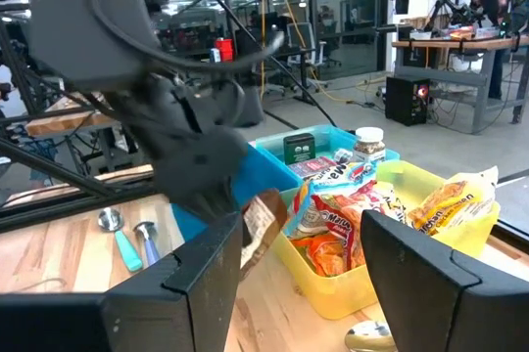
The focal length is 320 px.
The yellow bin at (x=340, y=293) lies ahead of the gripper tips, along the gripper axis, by 0.156 metres.
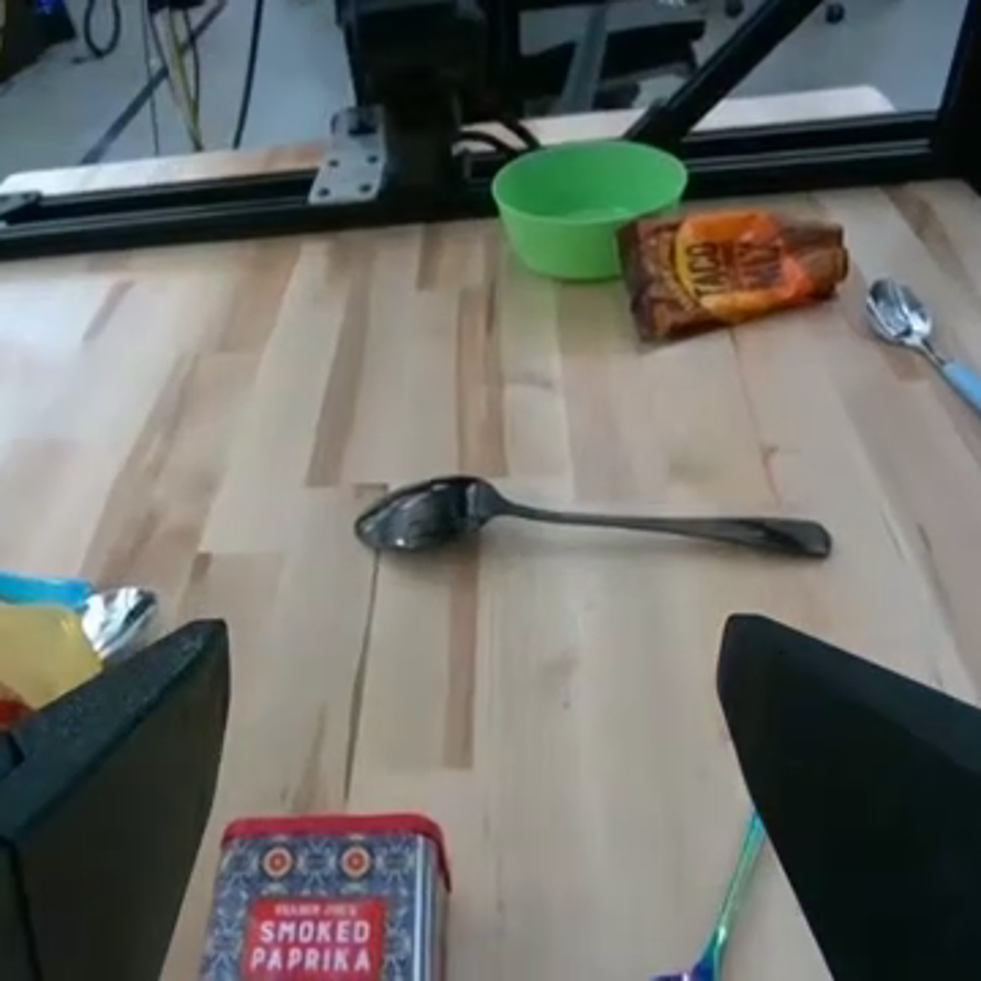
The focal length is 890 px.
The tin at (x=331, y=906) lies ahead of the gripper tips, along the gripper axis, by 0.086 metres.
